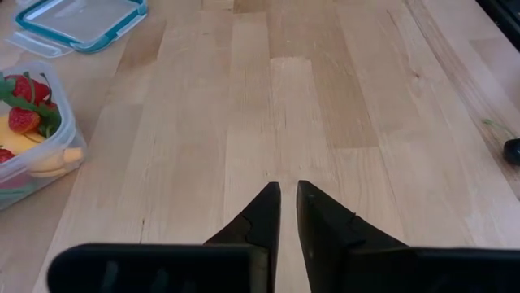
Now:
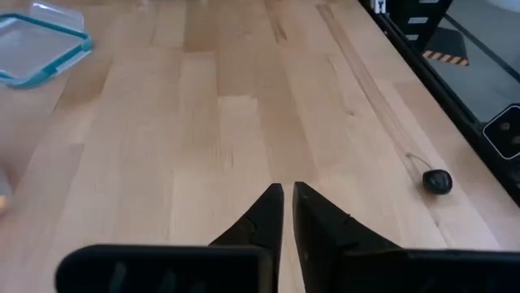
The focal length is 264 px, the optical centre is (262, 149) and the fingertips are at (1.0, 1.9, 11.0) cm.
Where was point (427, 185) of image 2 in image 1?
[509, 155]
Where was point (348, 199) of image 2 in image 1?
[411, 166]
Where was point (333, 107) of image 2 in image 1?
[396, 69]
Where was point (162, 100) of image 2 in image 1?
[215, 62]
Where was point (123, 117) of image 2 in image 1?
[178, 79]
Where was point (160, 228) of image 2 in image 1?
[215, 185]
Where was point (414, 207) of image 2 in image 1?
[491, 177]
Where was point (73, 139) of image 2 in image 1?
[133, 100]
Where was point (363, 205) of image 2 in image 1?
[429, 173]
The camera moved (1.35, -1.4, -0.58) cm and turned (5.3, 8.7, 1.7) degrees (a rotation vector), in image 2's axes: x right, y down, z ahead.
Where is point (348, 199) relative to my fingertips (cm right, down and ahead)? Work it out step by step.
Match in image 1: (411, 166)
Lens distortion: small
Without the rotation = (411, 166) rotated by (-5.3, -8.7, -1.7) degrees = (364, 185)
Shift in x = 364 - 348 = 16 px
Pixels from centre = 364 - 262 = 102 px
Depth = (focal length × move right - pixels from centre × move ahead) / shift = (264 × 1.35 - 102 × (-0.58)) / 16 = (356.4 - (-59.16)) / 16 = 415.56 / 16 = 26.0 cm
Right of the camera = (x - centre x) × depth / focal length = (348 - 262) × 26.0 / 264 = 8.5 cm
Down from the camera = (y - centre y) × depth / focal length = (199 - 149) × 26.0 / 264 = 4.9 cm
Offset = (right, down, depth) - fingertips = (8.5, 4.9, 26.0) - (1.0, 1.9, 11.0) = (7.5, 3.0, 15.0) cm
Between the fingers? no
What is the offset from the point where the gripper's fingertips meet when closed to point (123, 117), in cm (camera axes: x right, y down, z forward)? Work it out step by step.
Match in image 1: (178, 79)
Lens distortion: small
Without the rotation = (178, 79) rotated by (-5.3, -8.7, -1.7) degrees = (132, 104)
Shift in y = 104 - 117 = -13 px
Pixels from centre = 104 - 149 = -45 px
Depth = (focal length × move down - pixels from centre × move ahead) / shift = (264 × (-1.4) - (-45) × (-0.58)) / (-13) = (-369.6 - 26.1) / (-13) = -395.7 / (-13) = 30.4 cm
Right of the camera = (x - centre x) × depth / focal length = (123 - 262) × 30.4 / 264 = -16.0 cm
Down from the camera = (y - centre y) × depth / focal length = (117 - 149) × 30.4 / 264 = -3.7 cm
Offset = (right, down, depth) - fingertips = (-16.0, -3.7, 30.4) - (1.0, 1.9, 11.0) = (-17.0, -5.6, 19.4) cm
Between the fingers? no
